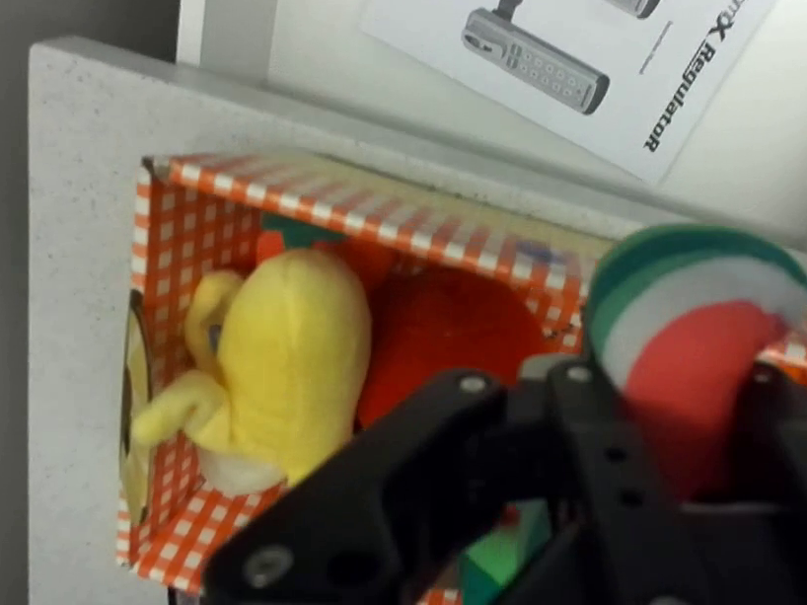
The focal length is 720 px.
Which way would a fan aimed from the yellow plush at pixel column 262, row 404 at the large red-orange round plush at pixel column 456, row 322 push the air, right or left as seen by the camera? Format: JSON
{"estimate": "right"}
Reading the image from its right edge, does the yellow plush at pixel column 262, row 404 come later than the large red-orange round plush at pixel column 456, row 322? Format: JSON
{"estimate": "yes"}
